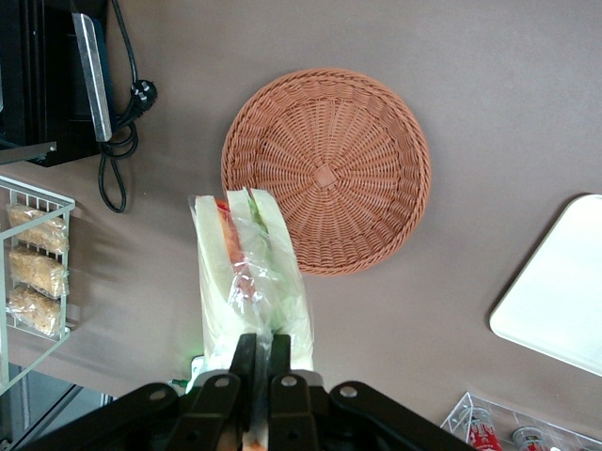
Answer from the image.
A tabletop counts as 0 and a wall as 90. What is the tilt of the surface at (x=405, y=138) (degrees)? ~60 deg.
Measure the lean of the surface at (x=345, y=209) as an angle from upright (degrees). ~87 deg.
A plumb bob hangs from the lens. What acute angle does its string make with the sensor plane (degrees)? ~67 deg.
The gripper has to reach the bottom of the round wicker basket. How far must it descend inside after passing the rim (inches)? ~1.7 in.
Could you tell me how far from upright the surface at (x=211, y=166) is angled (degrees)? ~90 deg.
